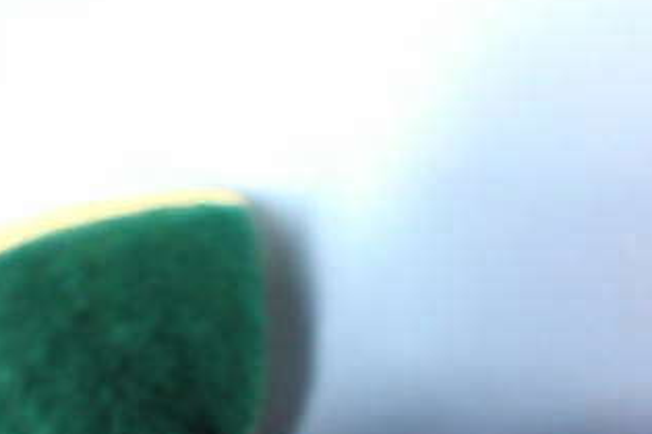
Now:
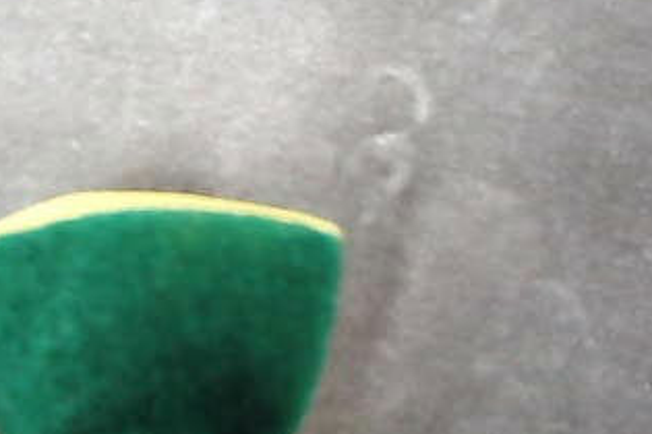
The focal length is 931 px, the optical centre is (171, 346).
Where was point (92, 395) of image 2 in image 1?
moved
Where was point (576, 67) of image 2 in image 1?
out of view
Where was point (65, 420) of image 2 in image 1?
moved
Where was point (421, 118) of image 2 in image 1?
out of view
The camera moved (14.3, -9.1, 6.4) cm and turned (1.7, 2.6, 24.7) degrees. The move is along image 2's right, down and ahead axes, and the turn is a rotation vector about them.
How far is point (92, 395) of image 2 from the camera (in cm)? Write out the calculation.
Match in image 1: it moved, so can't triangulate
Depth by eye ≈ 11.5 cm
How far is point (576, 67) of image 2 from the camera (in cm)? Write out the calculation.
Match in image 1: out of view, so can't triangulate
Depth by eye ≈ 16.1 cm
